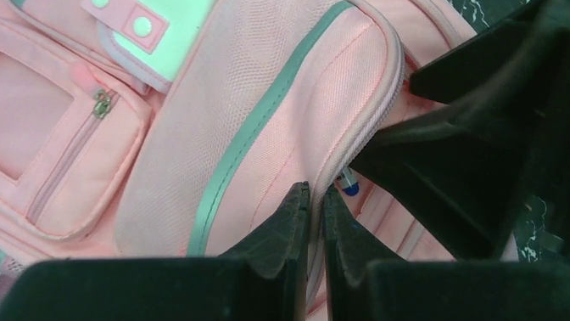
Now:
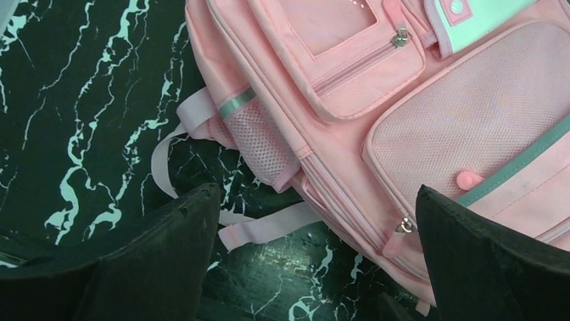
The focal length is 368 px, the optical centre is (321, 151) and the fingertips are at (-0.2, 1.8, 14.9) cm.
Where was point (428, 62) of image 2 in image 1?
[154, 110]
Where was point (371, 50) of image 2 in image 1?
[74, 137]
